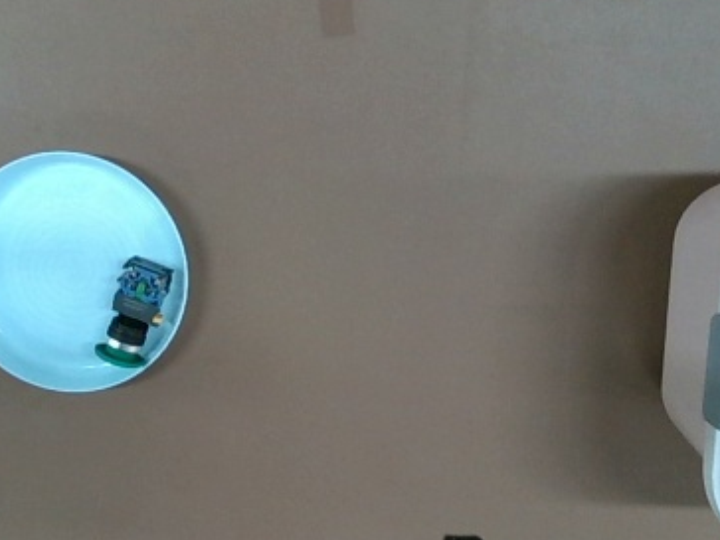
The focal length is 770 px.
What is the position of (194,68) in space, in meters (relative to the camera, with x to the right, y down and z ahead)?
(-0.121, -0.147, 0.547)

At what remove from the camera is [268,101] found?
1.818ft

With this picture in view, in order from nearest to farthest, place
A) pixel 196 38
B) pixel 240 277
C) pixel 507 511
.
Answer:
pixel 196 38, pixel 240 277, pixel 507 511

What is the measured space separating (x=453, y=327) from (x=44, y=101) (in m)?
0.35

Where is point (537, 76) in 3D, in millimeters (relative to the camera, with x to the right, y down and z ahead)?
(123, -137, 559)

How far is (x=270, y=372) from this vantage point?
594 millimetres

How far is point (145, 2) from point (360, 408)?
34.4 centimetres

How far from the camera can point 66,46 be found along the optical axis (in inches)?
21.26

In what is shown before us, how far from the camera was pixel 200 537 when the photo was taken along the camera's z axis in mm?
618

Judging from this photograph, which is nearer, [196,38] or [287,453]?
[196,38]

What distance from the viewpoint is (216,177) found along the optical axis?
563 millimetres

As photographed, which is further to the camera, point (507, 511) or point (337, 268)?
point (507, 511)

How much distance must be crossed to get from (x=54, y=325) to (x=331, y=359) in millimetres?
218

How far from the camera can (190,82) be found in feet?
1.80

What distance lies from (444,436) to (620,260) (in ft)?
0.61

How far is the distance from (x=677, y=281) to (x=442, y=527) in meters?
0.26

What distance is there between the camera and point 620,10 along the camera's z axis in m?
0.55

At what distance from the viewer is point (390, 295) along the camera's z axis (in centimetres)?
58.6

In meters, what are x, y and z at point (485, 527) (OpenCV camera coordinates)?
(0.098, 0.204, 0.625)

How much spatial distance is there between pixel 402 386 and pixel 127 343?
0.696 ft

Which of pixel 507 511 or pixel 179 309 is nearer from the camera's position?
pixel 179 309

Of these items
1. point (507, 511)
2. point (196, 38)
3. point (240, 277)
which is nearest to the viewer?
point (196, 38)

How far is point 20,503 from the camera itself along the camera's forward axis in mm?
607
